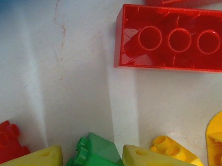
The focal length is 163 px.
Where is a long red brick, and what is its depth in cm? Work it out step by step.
Pixel: (170, 40)
Edge pixels: (167, 69), (170, 8)
Apparent span = √((170 - 167)² + (69 - 8)²) = 61 px
True span ≈ 3.1 cm
Depth = focal length × true span / apparent span = 163 × 3.1 / 61 = 8.3 cm
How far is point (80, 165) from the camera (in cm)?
8.5
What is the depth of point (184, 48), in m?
0.086
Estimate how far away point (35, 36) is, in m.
0.103
